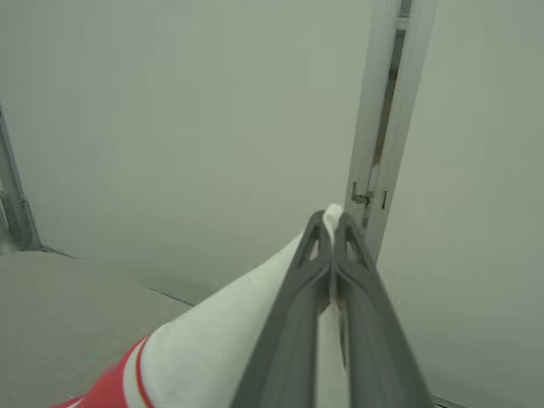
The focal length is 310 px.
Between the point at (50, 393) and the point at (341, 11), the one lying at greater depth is the point at (341, 11).
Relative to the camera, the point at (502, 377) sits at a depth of 51.8 cm.
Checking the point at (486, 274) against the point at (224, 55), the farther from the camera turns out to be the point at (224, 55).
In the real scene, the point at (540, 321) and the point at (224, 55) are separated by 70.4 cm, point to point.
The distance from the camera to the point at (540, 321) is 45.6 cm.
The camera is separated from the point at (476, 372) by 53.8 cm.
